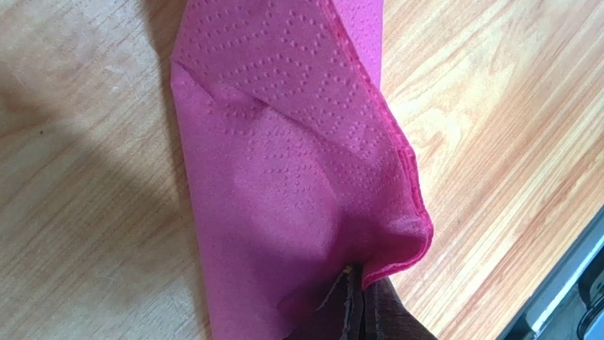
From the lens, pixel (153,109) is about 4in away.
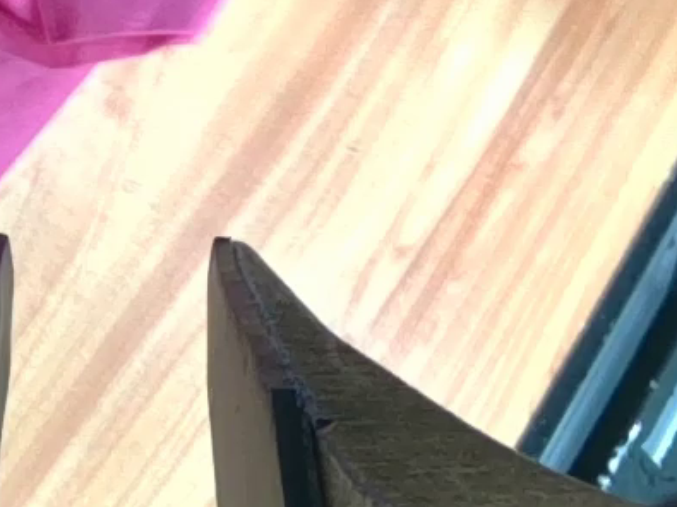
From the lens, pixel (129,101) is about 8in away.
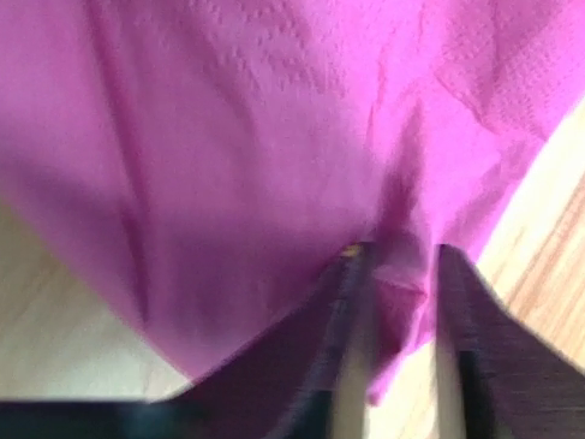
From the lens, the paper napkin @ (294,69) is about 5in away.
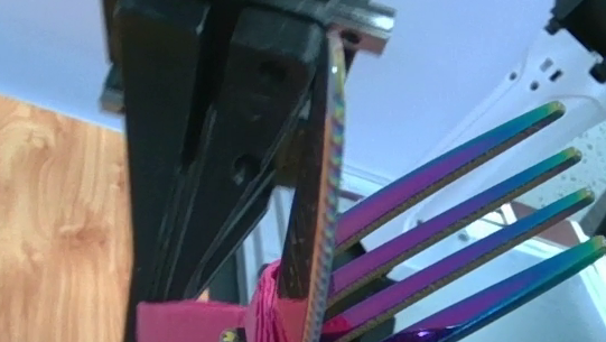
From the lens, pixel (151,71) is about 8in away.
